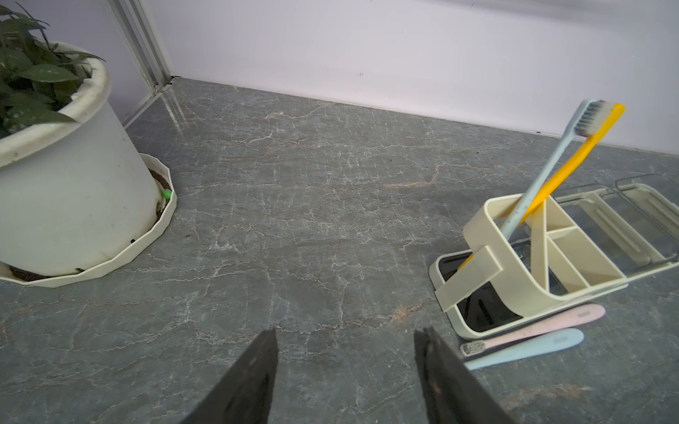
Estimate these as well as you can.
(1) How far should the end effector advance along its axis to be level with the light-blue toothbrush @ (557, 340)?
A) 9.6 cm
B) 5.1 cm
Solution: A)
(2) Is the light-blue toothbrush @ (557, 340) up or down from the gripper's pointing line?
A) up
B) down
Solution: B)
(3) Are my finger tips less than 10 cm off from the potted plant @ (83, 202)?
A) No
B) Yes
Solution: A)
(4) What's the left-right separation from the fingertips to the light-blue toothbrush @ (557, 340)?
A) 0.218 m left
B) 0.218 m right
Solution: B)
